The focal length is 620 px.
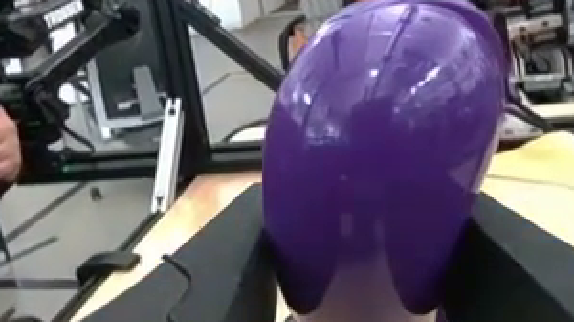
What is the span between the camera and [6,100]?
32.52 inches

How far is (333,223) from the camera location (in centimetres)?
7.7

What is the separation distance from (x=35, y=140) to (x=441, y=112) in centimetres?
87.1

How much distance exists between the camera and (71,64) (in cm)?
92.1

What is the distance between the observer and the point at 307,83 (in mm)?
80

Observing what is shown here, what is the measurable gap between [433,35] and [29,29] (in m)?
0.85

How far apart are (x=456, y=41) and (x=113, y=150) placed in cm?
87.1

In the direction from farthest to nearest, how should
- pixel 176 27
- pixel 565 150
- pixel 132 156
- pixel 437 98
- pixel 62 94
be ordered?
pixel 62 94
pixel 132 156
pixel 176 27
pixel 565 150
pixel 437 98

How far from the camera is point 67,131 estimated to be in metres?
0.89

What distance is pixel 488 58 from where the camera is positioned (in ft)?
0.27

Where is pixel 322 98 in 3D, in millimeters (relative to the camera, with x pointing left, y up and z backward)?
(-5, 8, -78)

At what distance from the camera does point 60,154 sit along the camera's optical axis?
884mm

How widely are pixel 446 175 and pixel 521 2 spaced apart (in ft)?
1.74

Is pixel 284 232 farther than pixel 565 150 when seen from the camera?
No

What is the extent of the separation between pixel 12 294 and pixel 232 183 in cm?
185.0

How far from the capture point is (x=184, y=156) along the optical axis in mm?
811

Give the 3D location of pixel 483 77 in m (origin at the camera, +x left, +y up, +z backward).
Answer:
(-0.025, 0.011, -0.079)

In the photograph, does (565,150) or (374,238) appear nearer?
(374,238)

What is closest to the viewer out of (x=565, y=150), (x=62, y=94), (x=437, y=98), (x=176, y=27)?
(x=437, y=98)

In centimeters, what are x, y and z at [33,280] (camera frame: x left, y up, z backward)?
(95.4, -44.5, -239.2)

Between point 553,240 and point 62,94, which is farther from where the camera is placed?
point 62,94

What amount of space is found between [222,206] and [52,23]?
1.348ft

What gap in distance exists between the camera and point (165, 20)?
75.7 centimetres
